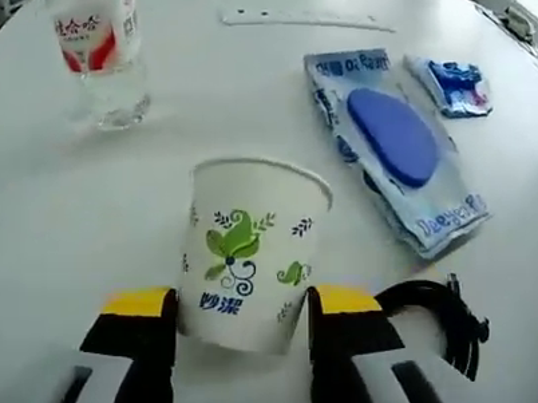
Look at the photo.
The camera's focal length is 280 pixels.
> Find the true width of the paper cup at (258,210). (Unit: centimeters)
5.4 centimeters
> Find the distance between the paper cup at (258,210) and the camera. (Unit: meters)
0.111 meters
